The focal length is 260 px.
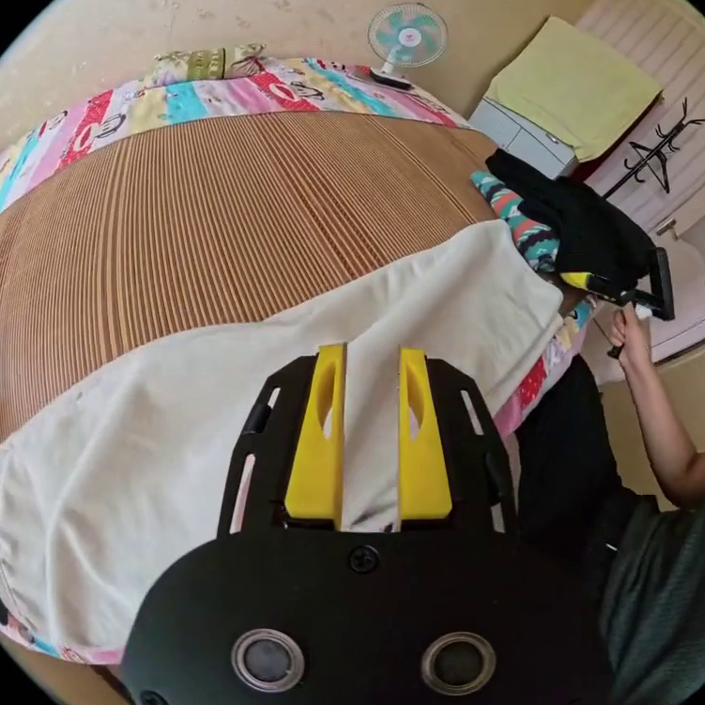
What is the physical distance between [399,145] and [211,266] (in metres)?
0.674

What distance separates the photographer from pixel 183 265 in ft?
1.160

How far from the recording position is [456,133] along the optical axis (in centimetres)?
85.2

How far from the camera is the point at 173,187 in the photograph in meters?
0.400

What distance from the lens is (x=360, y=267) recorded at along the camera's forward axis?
42.8 cm

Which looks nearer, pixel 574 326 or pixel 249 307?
pixel 249 307

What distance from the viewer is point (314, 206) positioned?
0.461 metres

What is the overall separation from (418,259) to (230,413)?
1.214 feet

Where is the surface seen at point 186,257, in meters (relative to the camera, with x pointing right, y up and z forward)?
(-0.265, 0.147, 0.359)

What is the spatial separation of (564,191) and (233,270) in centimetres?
83.7

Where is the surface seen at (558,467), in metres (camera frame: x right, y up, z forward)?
(0.430, -0.248, 0.421)

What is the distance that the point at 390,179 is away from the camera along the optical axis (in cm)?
55.8

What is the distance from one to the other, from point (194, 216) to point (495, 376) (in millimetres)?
576

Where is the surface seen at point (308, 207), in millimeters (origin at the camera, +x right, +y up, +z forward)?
(-88, 272, 457)

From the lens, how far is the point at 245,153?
0.483 metres

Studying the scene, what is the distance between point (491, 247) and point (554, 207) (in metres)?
0.247

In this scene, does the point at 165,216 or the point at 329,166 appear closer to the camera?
the point at 165,216

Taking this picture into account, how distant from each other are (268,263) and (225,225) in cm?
11.6

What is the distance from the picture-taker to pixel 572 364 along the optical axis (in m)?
0.511

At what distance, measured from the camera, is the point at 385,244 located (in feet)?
1.519
